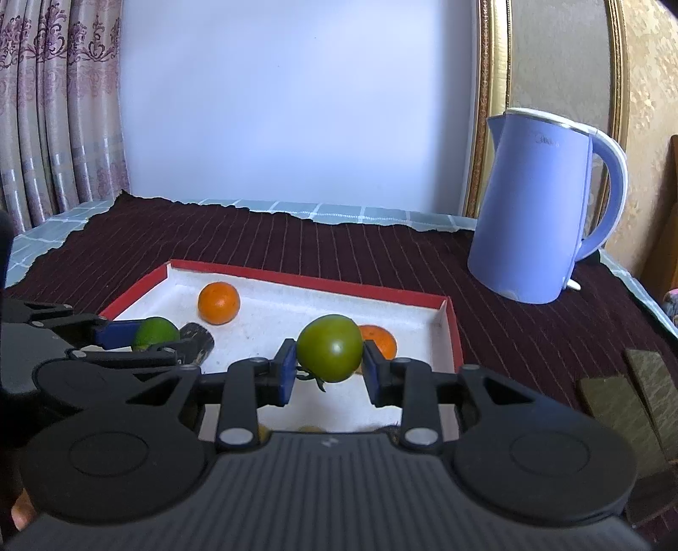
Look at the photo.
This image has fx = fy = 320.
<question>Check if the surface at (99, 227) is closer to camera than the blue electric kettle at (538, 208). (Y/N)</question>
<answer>N</answer>
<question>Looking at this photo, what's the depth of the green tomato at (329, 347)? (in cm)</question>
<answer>12.8 cm</answer>
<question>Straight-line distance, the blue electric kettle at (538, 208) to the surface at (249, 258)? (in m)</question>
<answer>0.380 m</answer>
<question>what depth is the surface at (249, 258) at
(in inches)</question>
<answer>16.9 in</answer>
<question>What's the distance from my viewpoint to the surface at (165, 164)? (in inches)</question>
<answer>38.4 in</answer>
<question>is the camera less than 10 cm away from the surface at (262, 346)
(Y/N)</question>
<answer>N</answer>
